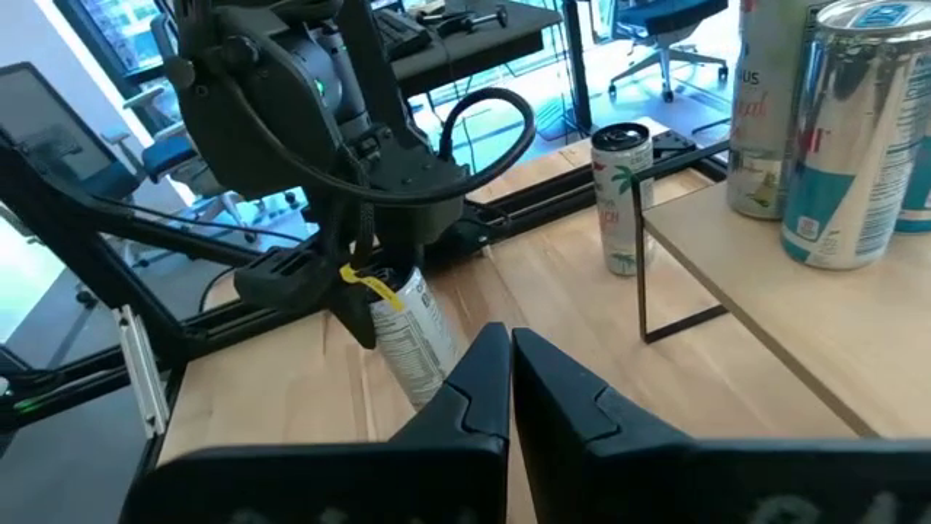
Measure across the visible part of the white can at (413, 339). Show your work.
Actual size ~ 5.6 cm
Opposite edges: (384, 358), (446, 319)
Size in the image = sqrt((446 - 384)**2 + (358 - 319)**2) = 73 px
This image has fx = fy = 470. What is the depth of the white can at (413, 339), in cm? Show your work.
Distance = focal length * actual size / size in the image = 470 * 5.6 / 73 = 36.1 cm
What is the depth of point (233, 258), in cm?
55.1
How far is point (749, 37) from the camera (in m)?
0.261
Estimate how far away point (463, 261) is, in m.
0.624
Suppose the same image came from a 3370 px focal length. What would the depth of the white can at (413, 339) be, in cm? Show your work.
Distance = focal length * actual size / size in the image = 3370 * 5.6 / 73 = 258.5 cm
